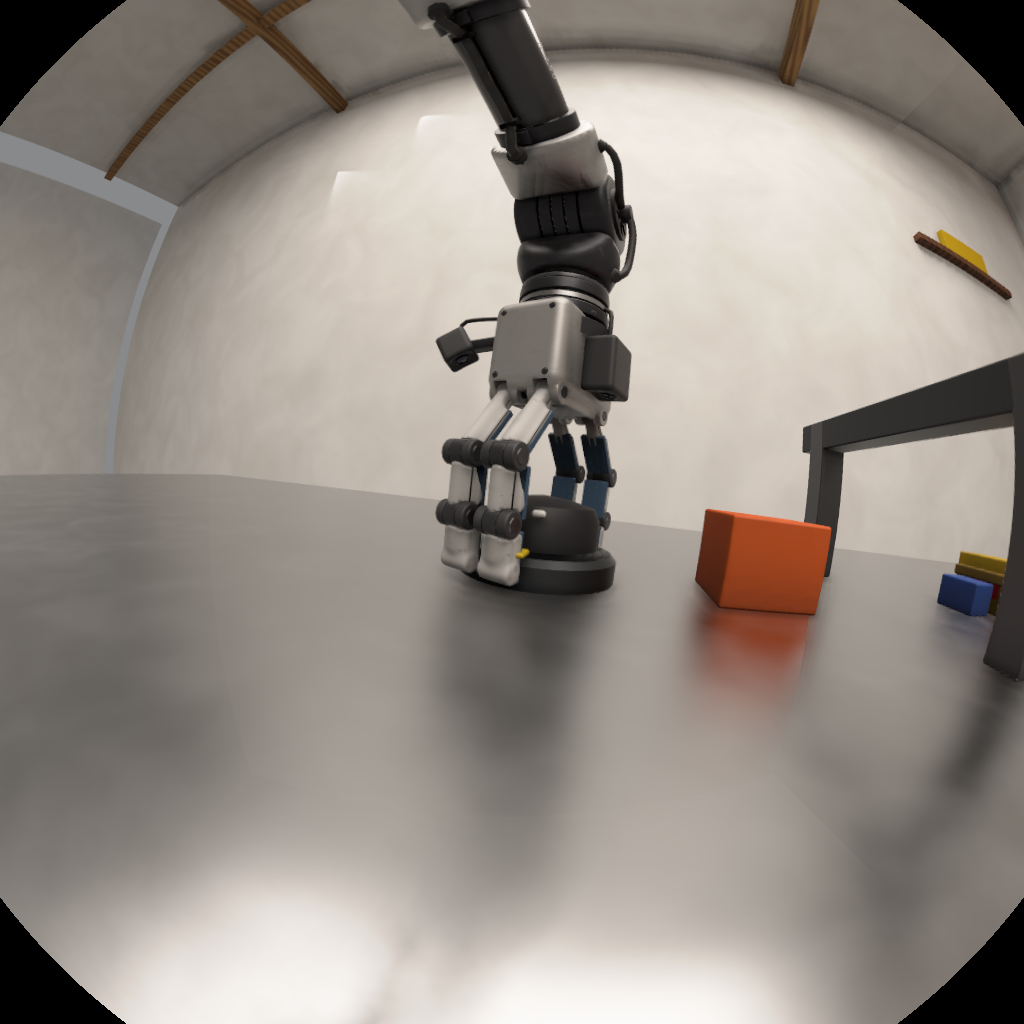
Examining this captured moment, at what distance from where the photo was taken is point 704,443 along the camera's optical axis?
1.176 metres

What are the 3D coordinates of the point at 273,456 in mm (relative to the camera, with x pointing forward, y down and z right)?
(1641, -273, -1175)

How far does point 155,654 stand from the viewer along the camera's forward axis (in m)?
0.075

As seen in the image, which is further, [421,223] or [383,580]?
[421,223]

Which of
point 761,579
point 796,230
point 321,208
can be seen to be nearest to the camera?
point 761,579

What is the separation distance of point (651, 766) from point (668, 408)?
1.300 meters

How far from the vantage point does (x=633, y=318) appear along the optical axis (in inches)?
47.49

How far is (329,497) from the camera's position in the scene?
0.642 m

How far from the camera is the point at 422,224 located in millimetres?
1386

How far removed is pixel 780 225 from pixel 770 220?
0.047 m

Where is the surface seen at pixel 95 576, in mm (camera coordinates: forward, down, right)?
(105, 31, -200)

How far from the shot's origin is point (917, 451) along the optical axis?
3.027 feet

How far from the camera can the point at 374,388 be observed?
147.2 cm

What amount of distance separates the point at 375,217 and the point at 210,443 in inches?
62.23

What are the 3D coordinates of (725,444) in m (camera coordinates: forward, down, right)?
(1.157, -0.228, 0.722)

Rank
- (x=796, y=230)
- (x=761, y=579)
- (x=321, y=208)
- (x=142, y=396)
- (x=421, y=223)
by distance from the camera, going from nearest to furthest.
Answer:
(x=761, y=579)
(x=796, y=230)
(x=421, y=223)
(x=321, y=208)
(x=142, y=396)

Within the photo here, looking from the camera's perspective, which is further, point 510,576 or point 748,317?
point 748,317

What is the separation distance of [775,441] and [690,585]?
1.200 metres

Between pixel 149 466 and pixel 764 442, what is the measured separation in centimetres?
382.5

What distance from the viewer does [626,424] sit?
124.0cm

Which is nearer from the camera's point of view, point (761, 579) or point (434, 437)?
point (761, 579)

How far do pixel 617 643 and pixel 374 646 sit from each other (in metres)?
0.092

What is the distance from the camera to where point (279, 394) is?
5.311 ft
